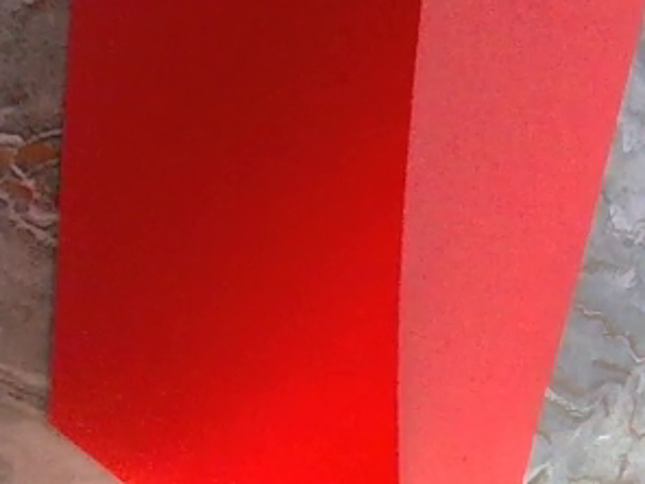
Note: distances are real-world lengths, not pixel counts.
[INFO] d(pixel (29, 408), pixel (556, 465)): 14 centimetres
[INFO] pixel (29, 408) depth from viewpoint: 10 centimetres
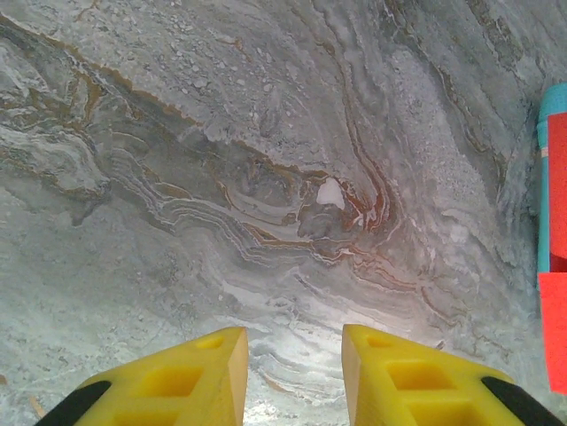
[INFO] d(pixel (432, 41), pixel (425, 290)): 19 centimetres
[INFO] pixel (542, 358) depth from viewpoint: 35 centimetres
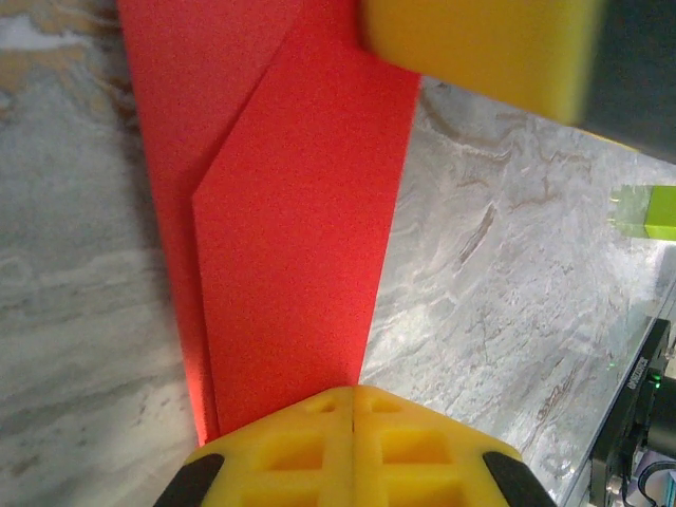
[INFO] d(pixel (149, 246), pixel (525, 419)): 18 centimetres
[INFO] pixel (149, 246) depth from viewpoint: 6 centimetres
